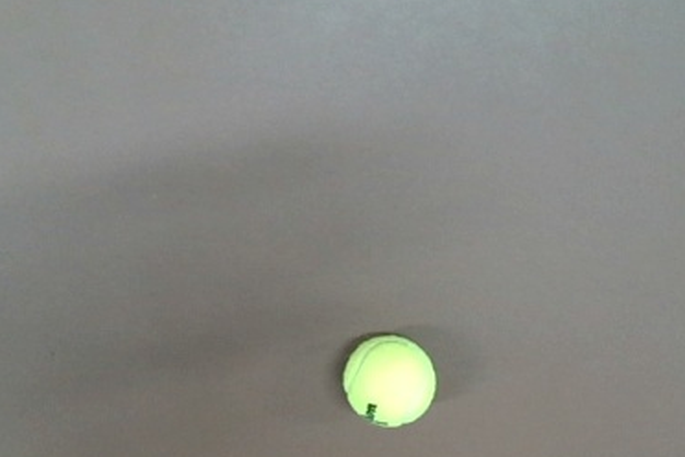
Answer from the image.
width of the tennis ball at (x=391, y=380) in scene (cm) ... 6.7
